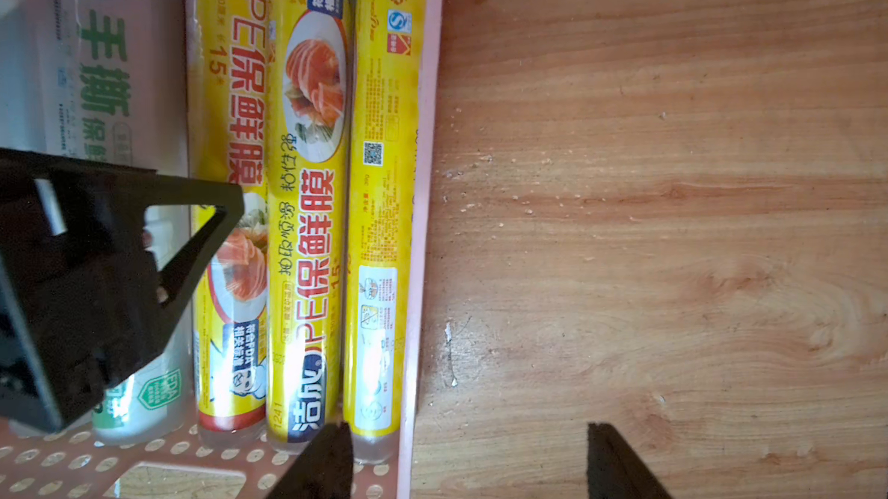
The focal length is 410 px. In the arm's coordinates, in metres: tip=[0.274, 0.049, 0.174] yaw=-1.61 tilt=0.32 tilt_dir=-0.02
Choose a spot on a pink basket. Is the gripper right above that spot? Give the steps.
Pink basket: at (53, 481)
Spot straight below the gripper: (483, 269)
Error right in the image ≈ -0.223 m
Error up in the image ≈ -0.092 m
Image right, in the arm's axes = (cos(yaw), sin(yaw)) = (cos(-1.61), sin(-1.61)) = (-0.039, -0.999)
Image up, in the arm's axes = (-sin(yaw), cos(yaw)) = (0.999, -0.039)
Move = error right * image right + error up * image up = -0.223 * (-0.039, -0.999) + (-0.092) * (0.999, -0.039) = (-0.083, 0.226) m
New position = tip + move = (0.274, 0.049) + (-0.083, 0.226) = (0.191, 0.275) m
Length of the move = sqrt((-0.083)^2 + 0.226^2) = 0.241 m
Lined up (within 0.02 m)? 0.241 >= 0.02, so no
